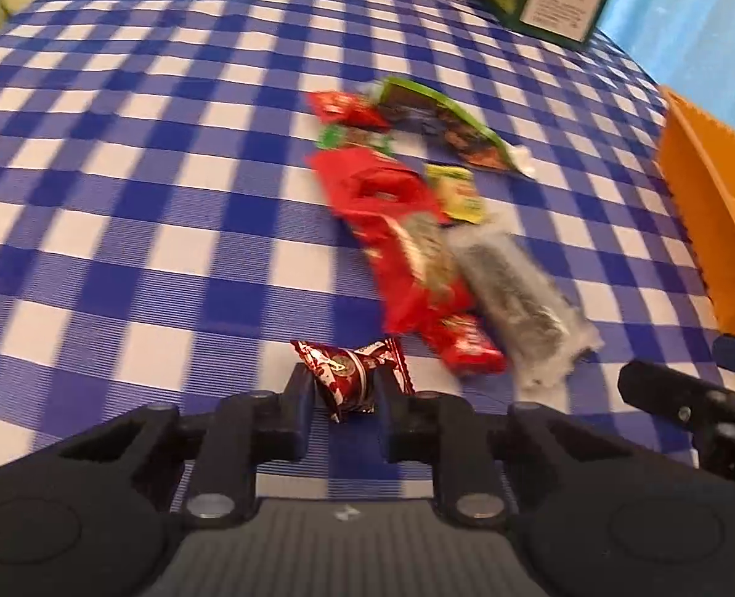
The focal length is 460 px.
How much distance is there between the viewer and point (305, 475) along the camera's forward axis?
0.156 meters

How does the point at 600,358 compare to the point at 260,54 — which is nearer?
the point at 600,358

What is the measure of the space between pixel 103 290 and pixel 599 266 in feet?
0.889

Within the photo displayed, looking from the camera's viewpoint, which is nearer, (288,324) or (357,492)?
(357,492)

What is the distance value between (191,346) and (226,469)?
4.39 inches

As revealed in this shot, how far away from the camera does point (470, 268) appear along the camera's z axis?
0.684ft

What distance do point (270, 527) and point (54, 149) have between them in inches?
9.98

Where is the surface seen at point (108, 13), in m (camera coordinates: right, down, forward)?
(-0.231, -0.253, 0.306)

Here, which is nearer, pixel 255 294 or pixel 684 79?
pixel 255 294

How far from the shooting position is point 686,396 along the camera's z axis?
0.141 m

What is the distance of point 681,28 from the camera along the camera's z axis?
0.638 meters

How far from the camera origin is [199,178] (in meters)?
0.223

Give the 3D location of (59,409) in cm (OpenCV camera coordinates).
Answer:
(-11.5, 4.5, 14.2)

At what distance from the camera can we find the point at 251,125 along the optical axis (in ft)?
0.840

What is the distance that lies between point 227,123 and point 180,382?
0.164 metres

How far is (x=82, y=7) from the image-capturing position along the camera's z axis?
1.003 feet

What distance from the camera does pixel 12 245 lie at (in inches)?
6.75

